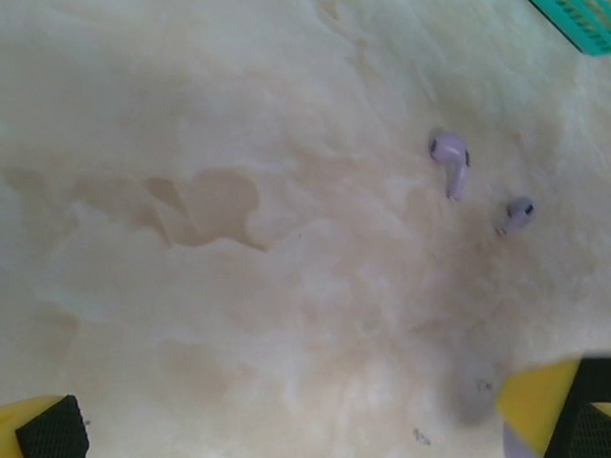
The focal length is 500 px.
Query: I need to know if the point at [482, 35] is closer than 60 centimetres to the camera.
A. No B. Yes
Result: B
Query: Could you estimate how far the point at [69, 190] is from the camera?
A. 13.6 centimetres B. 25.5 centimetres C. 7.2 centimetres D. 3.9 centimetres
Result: A
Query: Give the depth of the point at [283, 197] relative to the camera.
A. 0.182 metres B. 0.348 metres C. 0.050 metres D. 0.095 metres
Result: A
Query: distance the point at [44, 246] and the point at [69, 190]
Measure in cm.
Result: 1.7 centimetres
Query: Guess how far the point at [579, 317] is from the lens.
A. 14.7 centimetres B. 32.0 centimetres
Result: B
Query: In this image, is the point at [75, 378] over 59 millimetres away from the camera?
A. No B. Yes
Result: B
